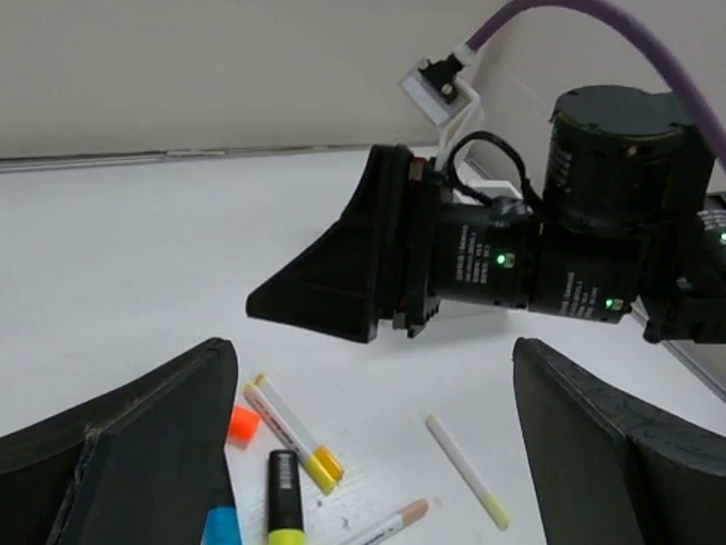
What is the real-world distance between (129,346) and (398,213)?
1.171 feet

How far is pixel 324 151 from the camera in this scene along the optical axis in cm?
93.7

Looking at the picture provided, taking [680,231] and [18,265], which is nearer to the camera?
[680,231]

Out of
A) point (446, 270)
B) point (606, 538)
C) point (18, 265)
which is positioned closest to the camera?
point (606, 538)

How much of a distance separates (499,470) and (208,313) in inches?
12.92

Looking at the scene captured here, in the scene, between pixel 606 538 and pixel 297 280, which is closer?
pixel 606 538

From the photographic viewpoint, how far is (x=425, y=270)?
300 millimetres

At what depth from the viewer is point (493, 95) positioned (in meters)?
1.06

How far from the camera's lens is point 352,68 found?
886 millimetres

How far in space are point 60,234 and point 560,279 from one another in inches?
20.96

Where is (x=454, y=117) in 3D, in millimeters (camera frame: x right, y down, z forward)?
(50, -85, 320)

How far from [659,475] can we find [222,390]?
0.329ft

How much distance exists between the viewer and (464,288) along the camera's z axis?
0.31 meters

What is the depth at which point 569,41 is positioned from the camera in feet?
3.00

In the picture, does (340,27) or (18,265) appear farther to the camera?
(340,27)

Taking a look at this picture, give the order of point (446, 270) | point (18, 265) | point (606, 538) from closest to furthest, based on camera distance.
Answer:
point (606, 538), point (446, 270), point (18, 265)

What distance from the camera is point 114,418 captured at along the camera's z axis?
94mm

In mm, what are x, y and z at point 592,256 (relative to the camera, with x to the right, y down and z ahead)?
(113, -8, 283)

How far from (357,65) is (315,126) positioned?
0.11 m

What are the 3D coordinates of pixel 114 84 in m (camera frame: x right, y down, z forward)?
(-0.292, -0.221, 0.707)

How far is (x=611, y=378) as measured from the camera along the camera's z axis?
71.4 centimetres

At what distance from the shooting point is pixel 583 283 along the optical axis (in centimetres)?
28.9

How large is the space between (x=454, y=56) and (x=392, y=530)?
370 millimetres
